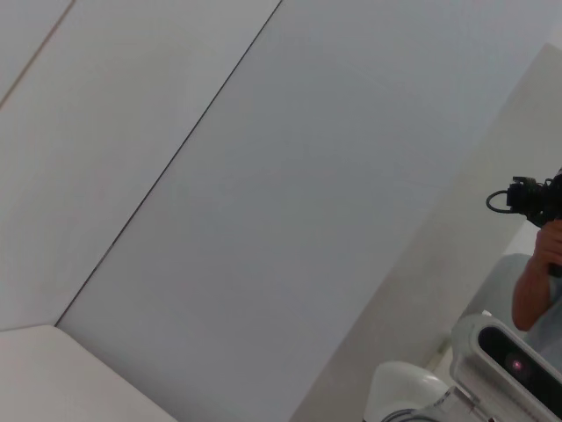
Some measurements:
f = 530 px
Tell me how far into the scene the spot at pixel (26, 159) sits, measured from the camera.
21.6 inches
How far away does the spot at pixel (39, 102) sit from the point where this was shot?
20.3 inches
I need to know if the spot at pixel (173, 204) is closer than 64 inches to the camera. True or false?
True
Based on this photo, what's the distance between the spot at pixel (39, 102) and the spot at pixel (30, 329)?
16.0 inches
